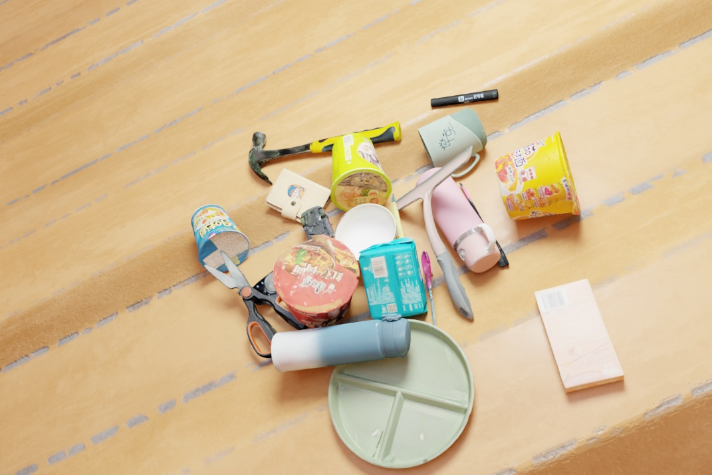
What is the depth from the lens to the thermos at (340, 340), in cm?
95.7
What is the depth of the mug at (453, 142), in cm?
110.9
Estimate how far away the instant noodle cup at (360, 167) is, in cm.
113.3
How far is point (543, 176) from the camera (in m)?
0.938
